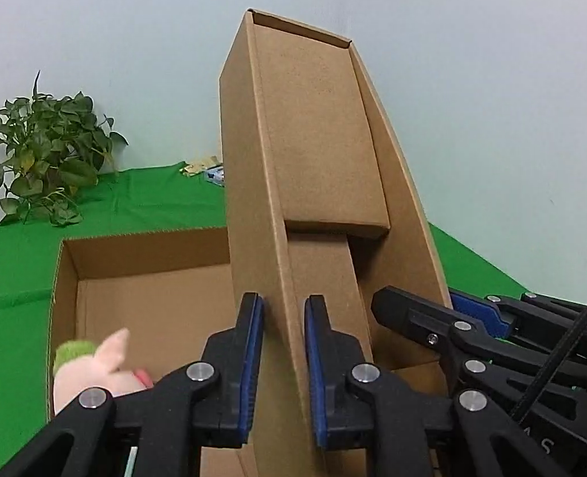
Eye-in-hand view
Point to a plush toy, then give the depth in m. 97,372, 0.256 m
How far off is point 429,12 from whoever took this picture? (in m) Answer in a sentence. From the viewpoint of this photo, point 429,12 is 0.778 m away.
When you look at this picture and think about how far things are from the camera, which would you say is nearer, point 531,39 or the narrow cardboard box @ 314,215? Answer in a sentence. Of point 531,39 and the narrow cardboard box @ 314,215, the one in front from the camera's view is the narrow cardboard box @ 314,215.
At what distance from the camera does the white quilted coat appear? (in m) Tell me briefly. I can't see the white quilted coat here.
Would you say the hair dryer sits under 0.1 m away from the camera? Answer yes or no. I can't tell, because I don't see any hair dryer.
